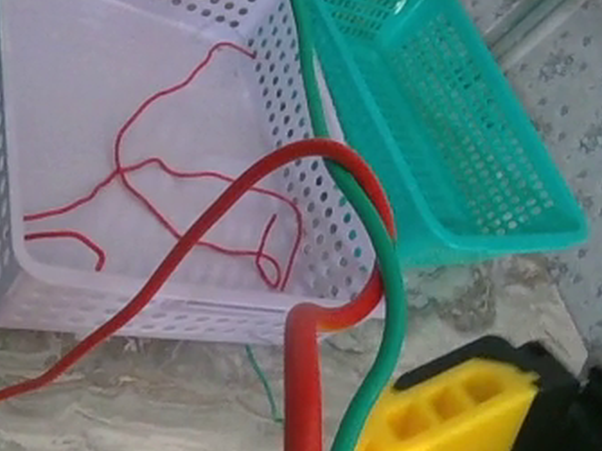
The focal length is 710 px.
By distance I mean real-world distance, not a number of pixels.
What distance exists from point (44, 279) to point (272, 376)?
20.6cm

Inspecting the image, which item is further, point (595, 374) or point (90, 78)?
point (90, 78)

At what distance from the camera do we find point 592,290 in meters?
0.865

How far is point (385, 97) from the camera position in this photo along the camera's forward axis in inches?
31.31

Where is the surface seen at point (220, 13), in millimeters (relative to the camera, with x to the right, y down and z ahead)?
(-72, -186, 638)

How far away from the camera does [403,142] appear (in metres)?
0.771

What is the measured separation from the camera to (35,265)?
0.324m

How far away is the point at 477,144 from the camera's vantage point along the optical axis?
29.80 inches

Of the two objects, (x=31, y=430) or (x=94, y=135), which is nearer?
(x=31, y=430)

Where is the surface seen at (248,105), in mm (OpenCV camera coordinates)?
(-46, -105, 631)

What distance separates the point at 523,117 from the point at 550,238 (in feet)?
0.533

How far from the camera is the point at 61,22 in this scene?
1.782ft

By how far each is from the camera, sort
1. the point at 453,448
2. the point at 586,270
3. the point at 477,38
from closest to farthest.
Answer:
the point at 453,448 → the point at 477,38 → the point at 586,270

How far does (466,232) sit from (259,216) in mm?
272

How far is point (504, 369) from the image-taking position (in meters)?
0.195

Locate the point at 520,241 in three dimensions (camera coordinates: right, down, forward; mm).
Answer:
(180, 14, 583)

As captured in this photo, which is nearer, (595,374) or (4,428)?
(595,374)

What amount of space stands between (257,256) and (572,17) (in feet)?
2.022

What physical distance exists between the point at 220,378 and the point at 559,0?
0.715m

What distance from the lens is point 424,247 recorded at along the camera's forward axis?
54.3 cm

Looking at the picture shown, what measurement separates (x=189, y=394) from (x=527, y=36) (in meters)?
0.733

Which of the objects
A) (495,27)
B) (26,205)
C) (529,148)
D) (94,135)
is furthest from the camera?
(495,27)

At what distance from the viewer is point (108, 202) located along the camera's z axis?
0.477 m
